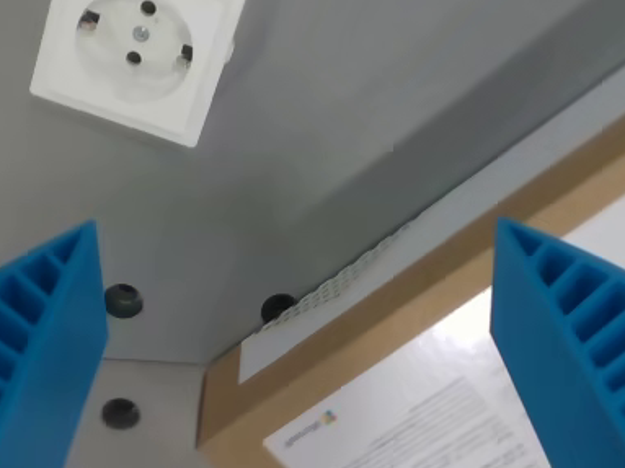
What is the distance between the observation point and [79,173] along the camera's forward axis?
0.408 m

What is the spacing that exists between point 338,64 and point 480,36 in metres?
0.056

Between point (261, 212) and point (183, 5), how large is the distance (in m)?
0.113

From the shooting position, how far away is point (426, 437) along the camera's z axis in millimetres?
394

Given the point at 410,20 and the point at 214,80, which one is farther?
the point at 410,20

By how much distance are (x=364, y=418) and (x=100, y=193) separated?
144mm

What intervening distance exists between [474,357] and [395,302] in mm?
37

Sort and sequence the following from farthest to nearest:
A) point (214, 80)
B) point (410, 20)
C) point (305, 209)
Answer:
point (305, 209) → point (410, 20) → point (214, 80)

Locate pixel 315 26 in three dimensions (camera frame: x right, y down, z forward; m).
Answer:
(0.001, -0.081, 0.384)

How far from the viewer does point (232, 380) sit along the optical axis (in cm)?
41.8

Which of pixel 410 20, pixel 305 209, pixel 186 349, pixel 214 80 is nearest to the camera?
pixel 214 80

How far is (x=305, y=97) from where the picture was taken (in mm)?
396

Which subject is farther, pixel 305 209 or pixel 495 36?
pixel 305 209

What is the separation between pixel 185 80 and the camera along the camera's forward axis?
0.342 m

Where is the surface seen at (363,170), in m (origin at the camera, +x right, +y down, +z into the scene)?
(0.021, -0.027, 0.411)

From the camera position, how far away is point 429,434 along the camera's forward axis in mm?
393

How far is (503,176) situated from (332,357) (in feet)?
0.324

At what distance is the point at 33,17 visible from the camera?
38.0cm

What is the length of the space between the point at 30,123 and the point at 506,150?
7.67 inches

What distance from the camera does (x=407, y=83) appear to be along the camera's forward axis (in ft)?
1.296

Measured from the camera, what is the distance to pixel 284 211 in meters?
0.418

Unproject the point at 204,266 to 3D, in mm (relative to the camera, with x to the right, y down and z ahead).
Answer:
(-47, 14, 428)
